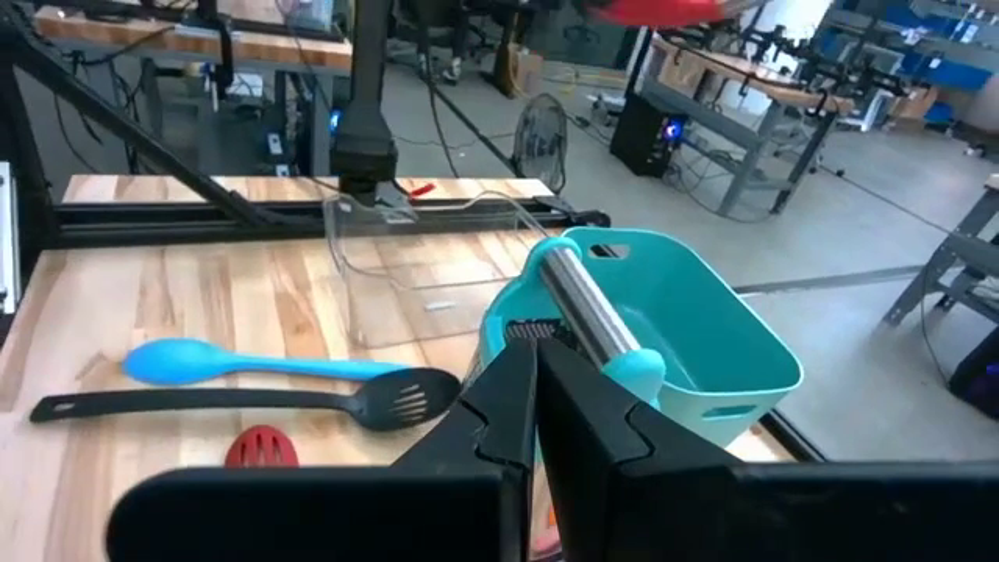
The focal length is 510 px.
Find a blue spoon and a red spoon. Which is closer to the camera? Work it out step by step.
Blue spoon: at (175, 359), depth: about 46.4 cm
Red spoon: at (261, 447), depth: about 41.7 cm
Compare the depths: 41.7 < 46.4
Closer to the camera: red spoon
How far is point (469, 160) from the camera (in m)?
3.164
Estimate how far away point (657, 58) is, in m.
4.222
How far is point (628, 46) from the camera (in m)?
5.410
